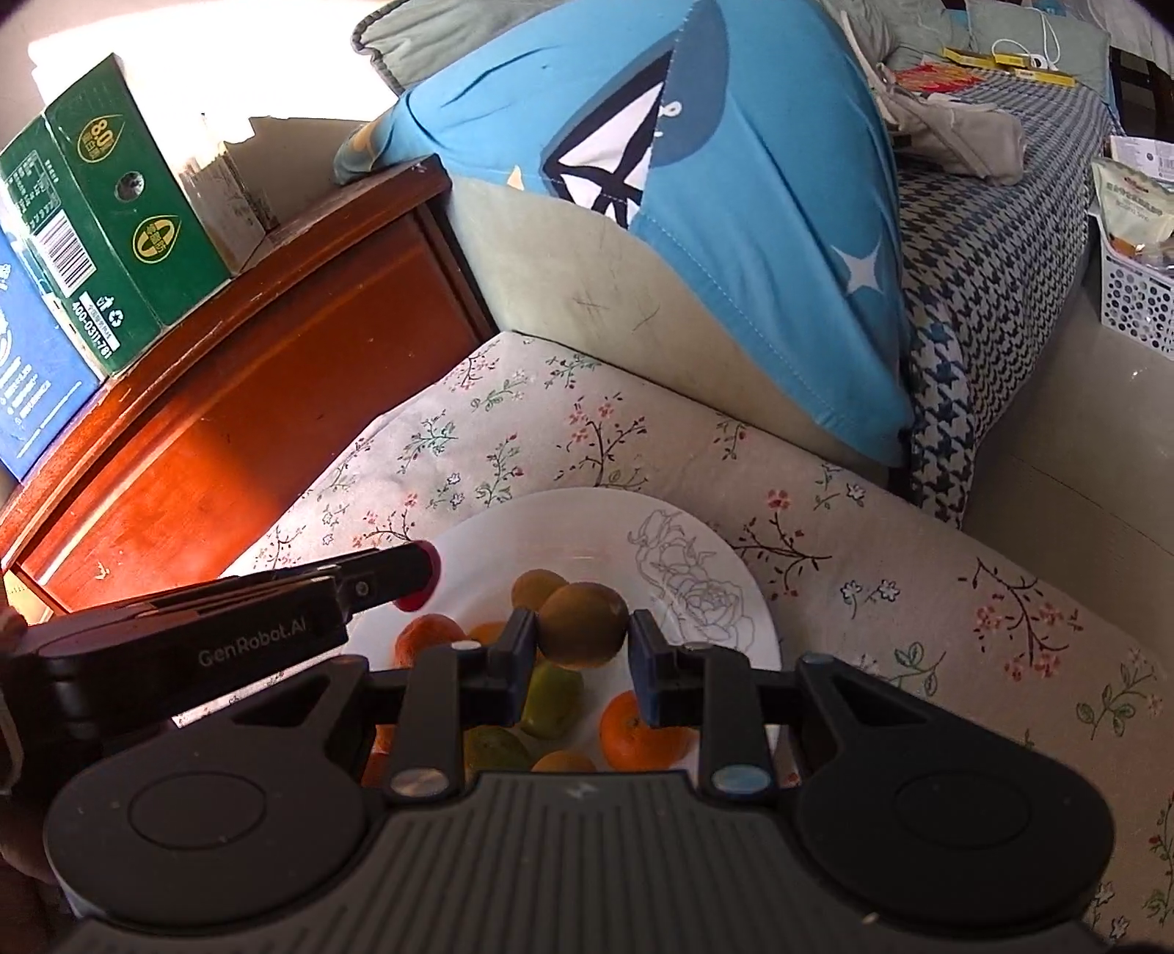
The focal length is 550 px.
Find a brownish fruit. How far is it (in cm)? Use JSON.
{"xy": [585, 617], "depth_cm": 13.8}
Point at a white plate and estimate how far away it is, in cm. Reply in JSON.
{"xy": [633, 544], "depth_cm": 23.5}
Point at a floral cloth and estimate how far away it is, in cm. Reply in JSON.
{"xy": [862, 577], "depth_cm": 19.1}
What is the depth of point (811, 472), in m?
0.23
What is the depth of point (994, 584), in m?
0.16
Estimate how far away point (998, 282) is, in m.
0.30
